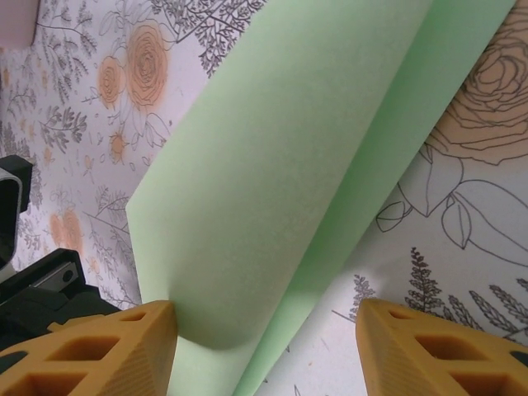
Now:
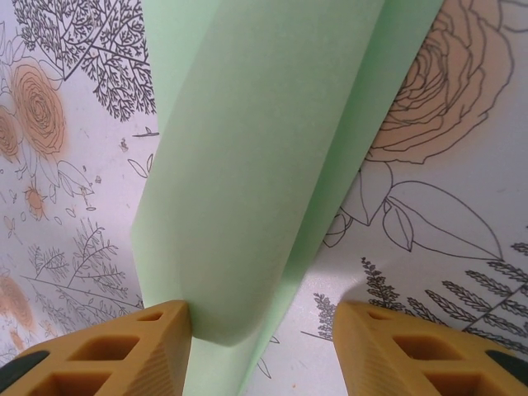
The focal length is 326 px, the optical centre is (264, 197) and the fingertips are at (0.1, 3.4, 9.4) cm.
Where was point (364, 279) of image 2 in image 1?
[409, 269]
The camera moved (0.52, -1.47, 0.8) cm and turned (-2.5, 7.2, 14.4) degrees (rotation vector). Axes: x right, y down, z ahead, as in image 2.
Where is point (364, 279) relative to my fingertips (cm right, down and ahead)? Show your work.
Same point in image 1: (409, 269)
Lens distortion: small
Corrected for the turn = (409, 269) rotated by (2.5, -7.2, -14.4) degrees = (373, 220)
Disparity in y = 220 − 279 = -59 px
Pixels from centre = 220 − 197 = 23 px
Depth = (focal length × move down − pixels from centre × move ahead) / disparity = (326 × (-1.47) − 23 × 0.8) / (-59) = (-479.22 − 18.4) / (-59) = -497.62 / (-59) = 8.4 cm
Right of the camera = (x − centre x) × depth / focal length = (364 − 264) × 8.4 / 326 = 2.6 cm
Down from the camera = (y − centre y) × depth / focal length = (279 − 197) × 8.4 / 326 = 2.1 cm
Offset = (right, down, depth) − fingertips = (2.6, 2.1, 8.4) − (0.1, 3.4, 9.4) = (2.5, -1.3, -1.0) cm
Is that point where the fingertips would close? maybe
